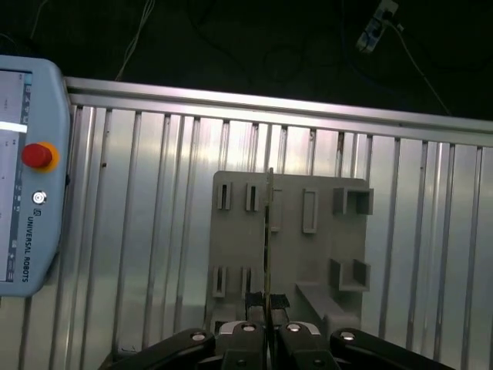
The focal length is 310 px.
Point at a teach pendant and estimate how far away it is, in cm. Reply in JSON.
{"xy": [27, 169], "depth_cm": 37.0}
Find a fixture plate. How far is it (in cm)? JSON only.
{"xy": [292, 255], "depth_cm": 40.5}
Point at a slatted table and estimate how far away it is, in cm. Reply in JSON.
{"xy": [139, 232], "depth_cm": 40.6}
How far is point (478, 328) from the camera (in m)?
0.416
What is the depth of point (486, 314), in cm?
41.7
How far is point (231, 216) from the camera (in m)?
0.404
